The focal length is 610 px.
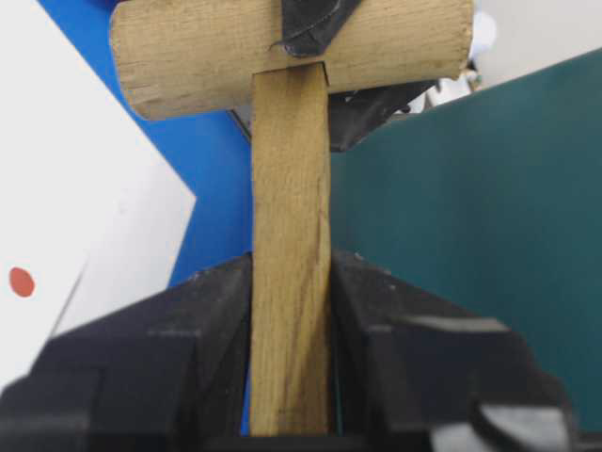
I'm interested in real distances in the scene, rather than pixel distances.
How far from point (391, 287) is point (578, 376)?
361 millimetres

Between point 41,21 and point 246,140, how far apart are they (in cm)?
28.0

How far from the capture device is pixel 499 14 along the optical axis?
4.446ft

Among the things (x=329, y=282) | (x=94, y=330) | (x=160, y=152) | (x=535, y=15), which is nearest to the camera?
(x=94, y=330)

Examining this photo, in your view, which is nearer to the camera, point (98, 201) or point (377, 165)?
point (98, 201)

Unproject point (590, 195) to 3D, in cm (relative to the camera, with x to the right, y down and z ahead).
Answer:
(23.1, -3.1, 48.1)

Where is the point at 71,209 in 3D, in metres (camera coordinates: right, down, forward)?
(-0.157, -0.018, 0.426)

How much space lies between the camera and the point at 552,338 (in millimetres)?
434

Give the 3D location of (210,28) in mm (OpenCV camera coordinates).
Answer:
(-22, -53, 156)

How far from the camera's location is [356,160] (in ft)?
2.125

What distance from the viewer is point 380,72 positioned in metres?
0.158

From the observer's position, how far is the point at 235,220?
61.4cm

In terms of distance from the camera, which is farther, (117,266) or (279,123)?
(117,266)

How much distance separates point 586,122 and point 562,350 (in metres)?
0.209

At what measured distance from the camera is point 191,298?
100 millimetres

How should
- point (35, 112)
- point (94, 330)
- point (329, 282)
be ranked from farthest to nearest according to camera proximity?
point (35, 112) → point (329, 282) → point (94, 330)

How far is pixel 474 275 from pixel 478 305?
0.027m

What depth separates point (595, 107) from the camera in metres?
0.525

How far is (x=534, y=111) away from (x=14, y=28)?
43.6cm

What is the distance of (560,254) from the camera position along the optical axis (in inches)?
18.36

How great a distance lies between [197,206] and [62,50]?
17.4 cm

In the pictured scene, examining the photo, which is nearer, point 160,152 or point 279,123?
point 279,123

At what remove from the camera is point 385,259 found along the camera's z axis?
554 mm
